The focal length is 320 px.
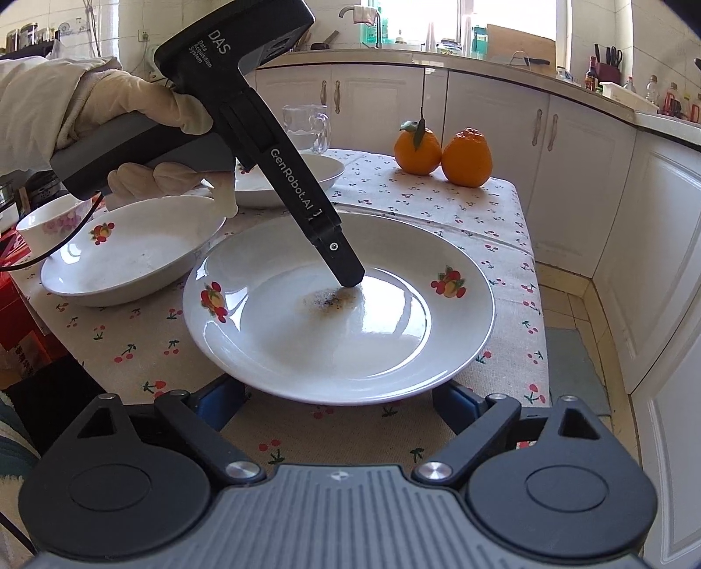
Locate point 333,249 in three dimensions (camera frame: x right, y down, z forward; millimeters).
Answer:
(-3, -28, 173)

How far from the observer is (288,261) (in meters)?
0.212

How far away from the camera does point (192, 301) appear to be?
0.482ft

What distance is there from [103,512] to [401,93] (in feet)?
4.272

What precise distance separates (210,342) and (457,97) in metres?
1.203

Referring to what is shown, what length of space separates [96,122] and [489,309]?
9.14 inches

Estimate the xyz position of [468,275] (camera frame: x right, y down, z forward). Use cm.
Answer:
(8.1, -1.6, 19.3)

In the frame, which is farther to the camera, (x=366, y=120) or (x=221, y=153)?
(x=366, y=120)

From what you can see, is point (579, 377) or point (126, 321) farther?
point (579, 377)

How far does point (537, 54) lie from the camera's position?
0.963m

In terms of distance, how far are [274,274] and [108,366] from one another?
0.401 ft

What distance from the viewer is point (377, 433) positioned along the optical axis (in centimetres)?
14.1

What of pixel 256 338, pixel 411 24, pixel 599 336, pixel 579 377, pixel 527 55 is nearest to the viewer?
pixel 256 338

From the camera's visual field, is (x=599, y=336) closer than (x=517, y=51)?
Yes

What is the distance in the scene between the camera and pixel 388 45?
1.292 meters

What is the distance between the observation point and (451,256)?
8.33 inches

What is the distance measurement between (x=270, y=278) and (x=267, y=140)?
0.089 meters

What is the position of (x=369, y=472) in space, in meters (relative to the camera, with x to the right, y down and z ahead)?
(0.006, 0.033, 0.057)

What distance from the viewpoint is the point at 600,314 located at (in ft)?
3.039

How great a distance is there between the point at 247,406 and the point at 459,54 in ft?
5.467

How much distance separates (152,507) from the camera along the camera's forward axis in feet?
0.135

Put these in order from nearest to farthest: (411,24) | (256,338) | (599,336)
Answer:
1. (256,338)
2. (599,336)
3. (411,24)

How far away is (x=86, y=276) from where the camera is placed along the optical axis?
23.1 cm
